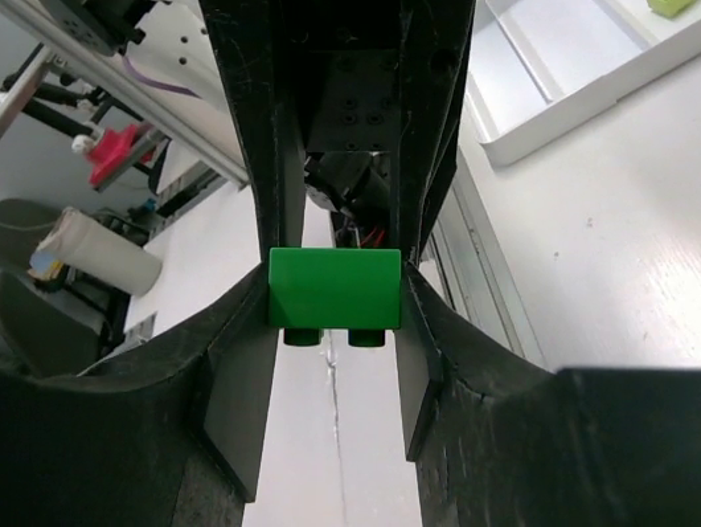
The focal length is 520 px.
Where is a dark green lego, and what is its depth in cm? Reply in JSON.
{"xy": [344, 289], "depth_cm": 12.5}
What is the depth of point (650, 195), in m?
0.439
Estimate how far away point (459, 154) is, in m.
0.621
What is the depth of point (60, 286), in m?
2.458
